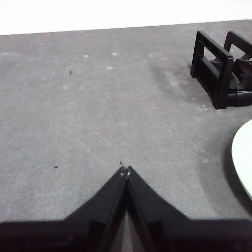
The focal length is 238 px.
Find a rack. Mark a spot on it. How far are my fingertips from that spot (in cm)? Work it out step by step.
Where the fingertips would meet: at (125, 174), depth ≈ 13.3 cm
Rack: at (237, 68), depth ≈ 38.1 cm
Forward = object depth - fingertip depth = 38.1 - 13.3 = 24.8 cm
Right of the fingertips ≈ 17.8 cm
Down from the fingertips ≈ -11.8 cm
Straight-line distance = √(forward² + right² + down²) = √(24.8² + 17.8² + (-11.8)²) = 32.7 cm
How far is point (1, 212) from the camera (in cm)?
22.0
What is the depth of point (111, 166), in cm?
26.1
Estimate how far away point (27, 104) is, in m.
0.36
